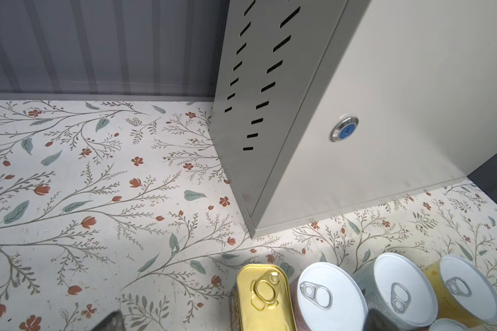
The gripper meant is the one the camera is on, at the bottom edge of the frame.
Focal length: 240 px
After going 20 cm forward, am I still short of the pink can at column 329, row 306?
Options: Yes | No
No
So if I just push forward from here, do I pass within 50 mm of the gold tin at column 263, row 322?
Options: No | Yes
No
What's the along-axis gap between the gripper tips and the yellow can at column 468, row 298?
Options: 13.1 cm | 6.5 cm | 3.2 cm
13.1 cm
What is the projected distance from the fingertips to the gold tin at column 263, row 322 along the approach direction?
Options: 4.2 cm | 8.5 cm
8.5 cm
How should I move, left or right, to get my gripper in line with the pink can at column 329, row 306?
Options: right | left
right
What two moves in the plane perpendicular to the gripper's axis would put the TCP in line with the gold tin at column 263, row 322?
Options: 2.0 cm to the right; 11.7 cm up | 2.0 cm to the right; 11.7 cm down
2.0 cm to the right; 11.7 cm down
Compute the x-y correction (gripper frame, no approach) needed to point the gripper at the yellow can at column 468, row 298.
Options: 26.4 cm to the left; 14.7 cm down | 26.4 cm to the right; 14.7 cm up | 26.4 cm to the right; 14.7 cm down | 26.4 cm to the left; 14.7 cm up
26.4 cm to the right; 14.7 cm down
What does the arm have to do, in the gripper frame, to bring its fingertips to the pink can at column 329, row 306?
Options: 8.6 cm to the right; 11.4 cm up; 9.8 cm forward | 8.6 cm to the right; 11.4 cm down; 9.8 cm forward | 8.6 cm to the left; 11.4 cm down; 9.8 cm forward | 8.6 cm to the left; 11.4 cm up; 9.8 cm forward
8.6 cm to the right; 11.4 cm down; 9.8 cm forward
